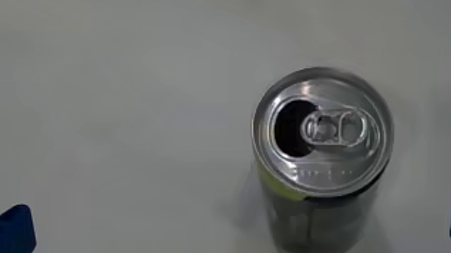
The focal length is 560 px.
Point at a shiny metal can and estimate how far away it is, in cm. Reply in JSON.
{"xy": [319, 155], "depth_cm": 20.3}
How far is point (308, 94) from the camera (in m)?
0.217
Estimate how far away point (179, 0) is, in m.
0.376
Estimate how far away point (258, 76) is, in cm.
34.1
